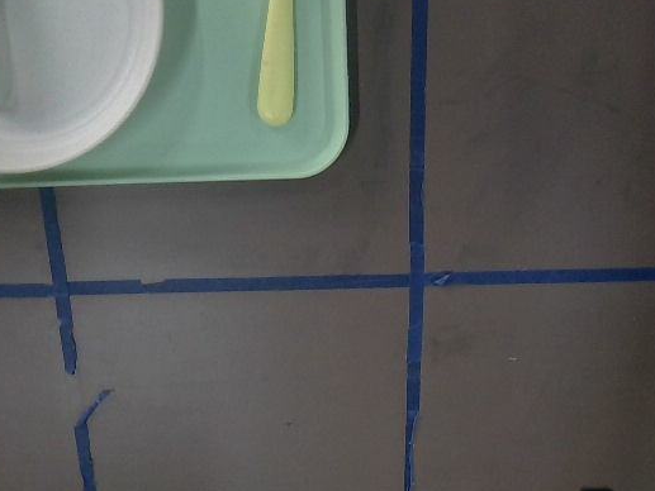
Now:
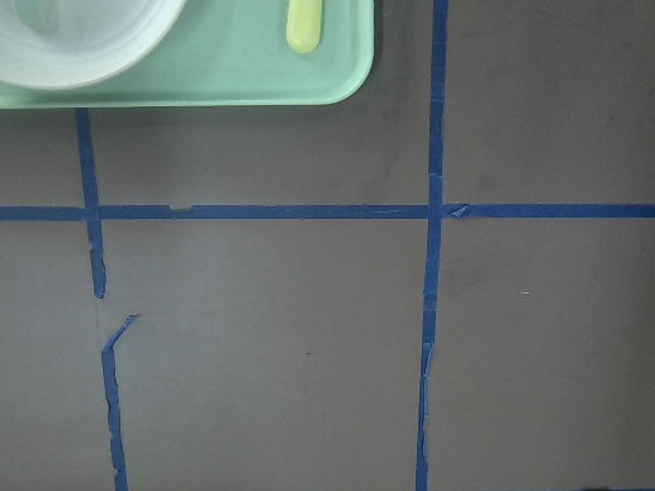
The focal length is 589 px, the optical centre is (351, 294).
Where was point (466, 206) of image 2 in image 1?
[449, 274]
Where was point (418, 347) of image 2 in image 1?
[403, 416]
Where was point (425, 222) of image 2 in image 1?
[406, 290]
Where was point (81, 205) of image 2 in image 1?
[49, 282]
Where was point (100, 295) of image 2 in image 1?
[72, 371]
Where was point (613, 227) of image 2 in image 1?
[602, 292]
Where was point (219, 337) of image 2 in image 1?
[197, 410]
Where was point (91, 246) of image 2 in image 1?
[61, 322]
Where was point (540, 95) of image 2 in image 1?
[523, 161]
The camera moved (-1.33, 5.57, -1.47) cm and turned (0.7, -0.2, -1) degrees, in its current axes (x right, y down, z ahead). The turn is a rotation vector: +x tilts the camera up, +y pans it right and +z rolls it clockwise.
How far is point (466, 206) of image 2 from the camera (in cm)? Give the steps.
Match in image 1: (449, 274)
Lens distortion: small
With the camera's turn undone = (449, 274) rotated by (-0.7, 0.2, 1) degrees = (451, 283)
Shift in y = 283 - 206 = 77 px
Pixels from centre = 283 - 294 = -11 px
Depth = (focal length × move down - pixels from centre × move ahead) / shift = (589 × 5.57 - (-11) × (-1.47)) / 77 = (3280.73 - 16.17) / 77 = 3264.56 / 77 = 42.4 cm
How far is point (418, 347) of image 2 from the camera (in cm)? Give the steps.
Match in image 1: (403, 416)
Lens distortion: small
With the camera's turn undone = (403, 416) rotated by (-0.7, 0.2, 1) degrees = (403, 424)
Shift in y = 424 - 347 = 77 px
Pixels from centre = 424 - 294 = 130 px
Depth = (focal length × move down - pixels from centre × move ahead) / shift = (589 × 5.57 - 130 × (-1.47)) / 77 = (3280.73 - (-191.1)) / 77 = 3471.83 / 77 = 45.1 cm
